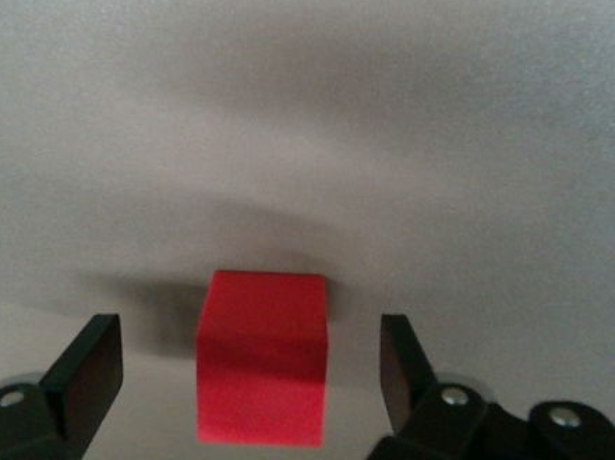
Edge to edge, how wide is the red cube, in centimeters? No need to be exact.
3 cm
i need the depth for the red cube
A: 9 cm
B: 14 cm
B
